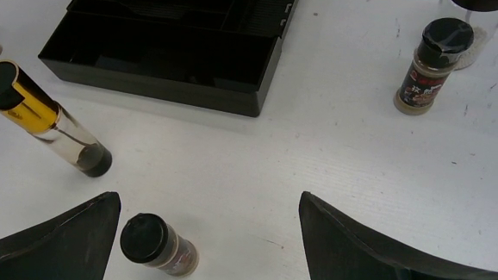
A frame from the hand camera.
- How far should the jaws open to grab the slim spice jar @ (447, 38)?
- The span of the slim spice jar @ (447, 38) from edge to edge is 3.7cm.
- I want to know how far the slim spice jar @ (447, 38) is from the camera.
- The photo places the slim spice jar @ (447, 38) at a depth of 29.3cm.
- How long is the slim spice jar @ (447, 38), measured along its longest visible side?
- At its longest, the slim spice jar @ (447, 38) measures roughly 10.8cm.
